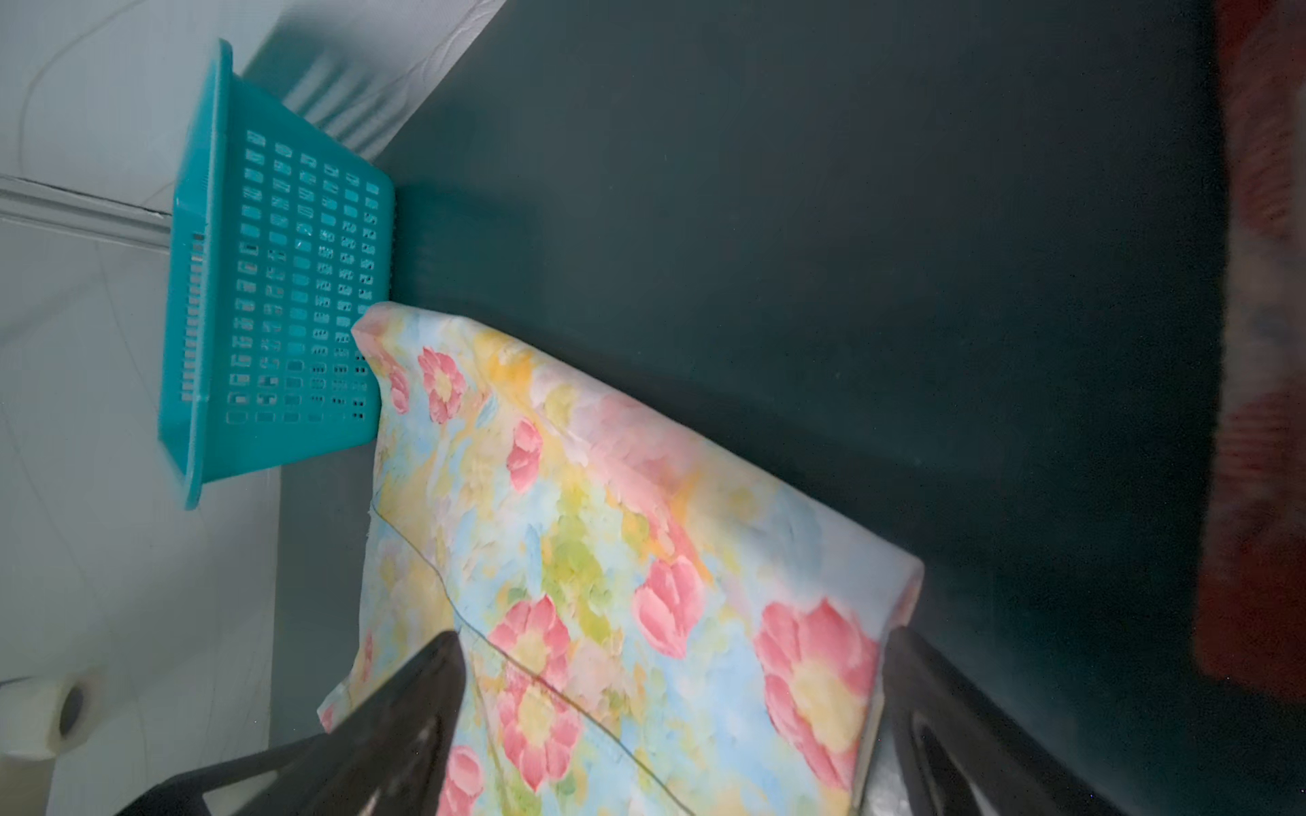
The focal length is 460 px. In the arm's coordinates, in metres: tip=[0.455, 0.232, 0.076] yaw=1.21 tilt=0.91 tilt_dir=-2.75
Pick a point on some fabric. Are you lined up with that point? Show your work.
Fabric: pixel (673, 610)
Where the gripper would land if lowered straight down: (755, 614)
Error right in the image ≈ -0.040 m
Error up in the image ≈ -0.009 m
Image right, in the arm's axes = (cos(yaw), sin(yaw)) = (cos(1.21), sin(1.21)) = (0.353, 0.936)
Image up, in the arm's axes = (-sin(yaw), cos(yaw)) = (-0.936, 0.353)
Move = error right × image right + error up × image up = -0.040 × (0.353, 0.936) + (-0.009) × (-0.936, 0.353) = (-0.006, -0.041) m
New position = tip + move = (0.455, 0.232) + (-0.006, -0.041) = (0.449, 0.191) m
Distance to move = √((-0.006)² + (-0.041)²) = 0.041 m
Lined up (within 0.02 m)? 0.041 ≥ 0.02, so no
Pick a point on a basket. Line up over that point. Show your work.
Basket: pixel (283, 208)
Where the gripper would land if lowered straight down: (755, 614)
Error right in the image ≈ -0.293 m
Error up in the image ≈ 0.190 m
Image right, in the arm's axes = (cos(yaw), sin(yaw)) = (cos(1.21), sin(1.21)) = (0.353, 0.936)
Image up, in the arm's axes = (-sin(yaw), cos(yaw)) = (-0.936, 0.353)
Move = error right × image right + error up × image up = -0.293 × (0.353, 0.936) + 0.190 × (-0.936, 0.353) = (-0.281, -0.207) m
New position = tip + move = (0.455, 0.232) + (-0.281, -0.207) = (0.174, 0.025) m
Distance to move = √((-0.281)² + (-0.207)²) = 0.349 m
Lined up already (within 0.02 m)? 0.349 ≥ 0.02, so no
